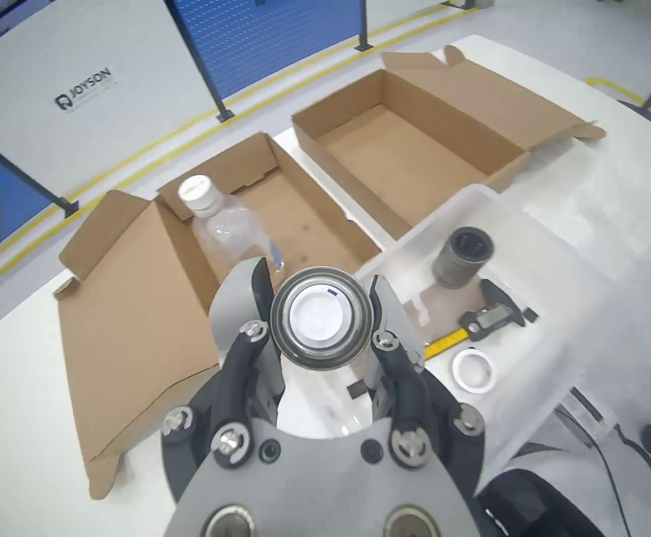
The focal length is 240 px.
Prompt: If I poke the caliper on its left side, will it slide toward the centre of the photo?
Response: no

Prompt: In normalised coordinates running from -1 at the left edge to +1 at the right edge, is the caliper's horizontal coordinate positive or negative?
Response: positive

